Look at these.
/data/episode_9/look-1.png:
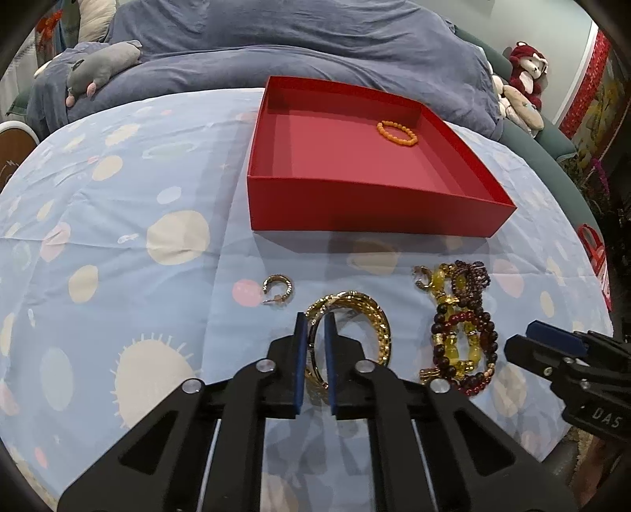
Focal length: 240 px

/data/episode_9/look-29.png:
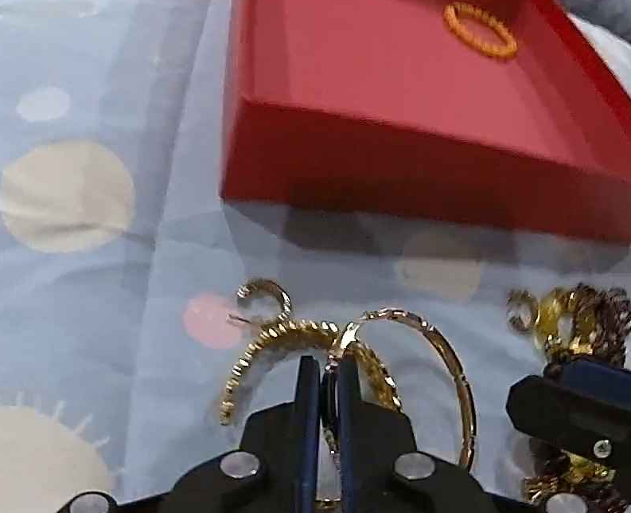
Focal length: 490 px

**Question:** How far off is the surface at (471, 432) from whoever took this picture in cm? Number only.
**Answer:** 14.9

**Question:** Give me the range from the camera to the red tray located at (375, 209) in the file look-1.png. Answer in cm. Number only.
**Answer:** 16.3

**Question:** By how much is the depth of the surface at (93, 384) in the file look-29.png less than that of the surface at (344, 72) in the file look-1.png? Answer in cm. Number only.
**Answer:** 54.7

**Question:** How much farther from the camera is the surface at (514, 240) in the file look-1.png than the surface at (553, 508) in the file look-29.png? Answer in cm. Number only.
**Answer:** 16.1

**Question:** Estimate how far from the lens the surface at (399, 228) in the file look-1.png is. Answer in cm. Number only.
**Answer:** 18.5

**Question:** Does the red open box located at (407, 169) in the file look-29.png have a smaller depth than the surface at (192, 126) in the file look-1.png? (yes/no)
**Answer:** Yes

